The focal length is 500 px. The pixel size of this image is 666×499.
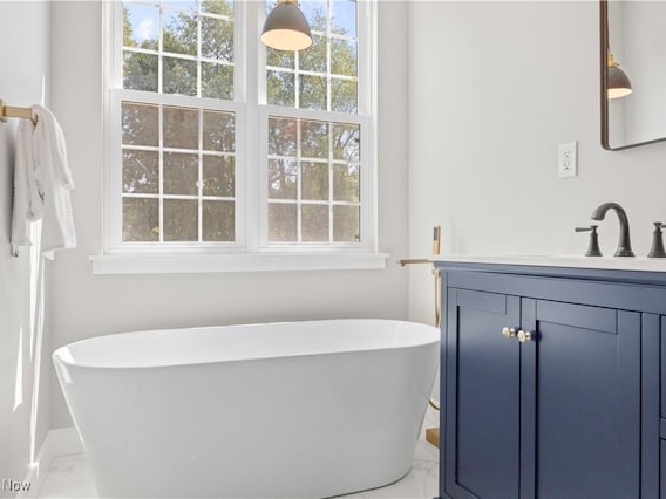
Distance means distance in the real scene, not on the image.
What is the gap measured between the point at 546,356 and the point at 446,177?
5.45ft

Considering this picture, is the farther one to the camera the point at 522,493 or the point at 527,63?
the point at 527,63

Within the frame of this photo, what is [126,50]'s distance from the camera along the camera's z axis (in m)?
2.73

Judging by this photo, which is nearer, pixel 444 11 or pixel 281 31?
pixel 281 31

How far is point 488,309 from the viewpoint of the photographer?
1476 millimetres

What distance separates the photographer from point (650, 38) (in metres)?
1.61

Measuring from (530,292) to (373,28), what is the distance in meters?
2.40

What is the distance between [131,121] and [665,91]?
7.99 ft

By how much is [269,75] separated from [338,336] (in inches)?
62.9

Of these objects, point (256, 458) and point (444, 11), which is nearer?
point (256, 458)

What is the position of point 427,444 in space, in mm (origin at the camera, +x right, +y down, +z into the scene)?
(498, 1029, 2630)

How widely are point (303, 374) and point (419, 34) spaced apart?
2225 mm

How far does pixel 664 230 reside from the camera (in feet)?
5.24

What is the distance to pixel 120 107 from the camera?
2.67 meters

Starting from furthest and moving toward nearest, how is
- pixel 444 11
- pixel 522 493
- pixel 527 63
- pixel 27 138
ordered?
pixel 444 11
pixel 527 63
pixel 27 138
pixel 522 493

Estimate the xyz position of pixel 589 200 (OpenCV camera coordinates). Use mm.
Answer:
(965, -183, 1871)

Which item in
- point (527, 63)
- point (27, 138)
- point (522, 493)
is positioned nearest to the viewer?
point (522, 493)

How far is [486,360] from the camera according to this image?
147 centimetres

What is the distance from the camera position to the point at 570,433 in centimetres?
118

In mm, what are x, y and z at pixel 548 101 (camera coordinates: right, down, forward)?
(892, -615, 2062)

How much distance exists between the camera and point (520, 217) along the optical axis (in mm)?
2213

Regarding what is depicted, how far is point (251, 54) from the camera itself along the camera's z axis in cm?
292

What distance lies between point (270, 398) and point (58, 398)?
50.7 inches
